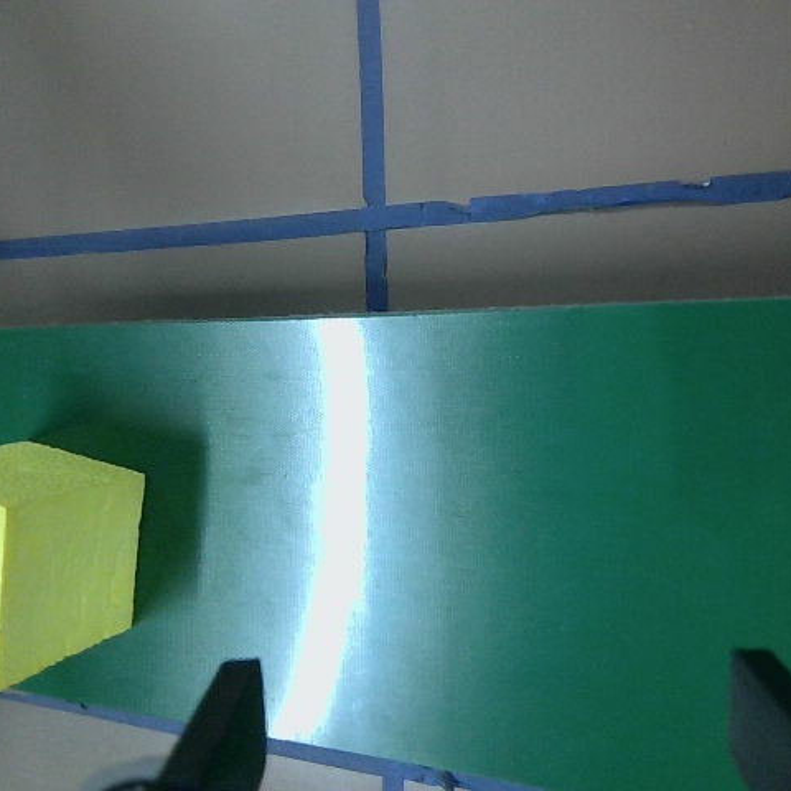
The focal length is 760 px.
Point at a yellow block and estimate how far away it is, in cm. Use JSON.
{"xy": [12, 561], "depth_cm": 23.9}
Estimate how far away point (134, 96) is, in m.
0.36
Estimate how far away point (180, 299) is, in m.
0.36
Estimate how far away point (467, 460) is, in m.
0.24
